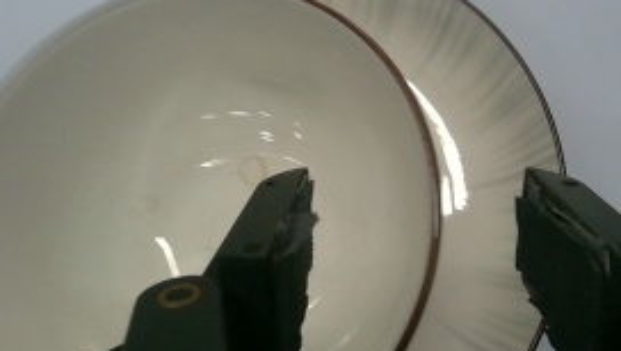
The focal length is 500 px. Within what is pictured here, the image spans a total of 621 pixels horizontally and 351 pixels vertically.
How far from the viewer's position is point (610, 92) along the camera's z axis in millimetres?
168

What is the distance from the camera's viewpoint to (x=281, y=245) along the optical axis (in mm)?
78

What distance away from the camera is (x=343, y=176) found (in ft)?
0.56

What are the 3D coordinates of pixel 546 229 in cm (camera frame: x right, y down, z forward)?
(4.2, 1.0, 8.3)

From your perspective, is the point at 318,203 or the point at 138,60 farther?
the point at 318,203

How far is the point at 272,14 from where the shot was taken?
127 millimetres

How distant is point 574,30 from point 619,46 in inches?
0.69

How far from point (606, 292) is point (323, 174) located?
11.4 centimetres

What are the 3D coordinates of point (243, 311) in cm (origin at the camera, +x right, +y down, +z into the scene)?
(-1.0, 2.0, 7.4)

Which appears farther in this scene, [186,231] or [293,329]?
[186,231]

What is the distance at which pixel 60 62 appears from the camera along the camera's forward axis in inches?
5.26

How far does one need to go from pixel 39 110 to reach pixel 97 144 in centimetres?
1.8

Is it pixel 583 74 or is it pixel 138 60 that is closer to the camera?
pixel 138 60

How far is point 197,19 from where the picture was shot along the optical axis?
134mm

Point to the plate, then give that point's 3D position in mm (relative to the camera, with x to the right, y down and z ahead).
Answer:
(489, 101), at (59, -25, 158)

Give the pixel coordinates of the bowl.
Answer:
(154,190)

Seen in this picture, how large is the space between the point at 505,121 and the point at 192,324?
4.83 inches

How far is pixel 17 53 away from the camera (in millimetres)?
236

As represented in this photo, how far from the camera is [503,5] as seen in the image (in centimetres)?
18.8
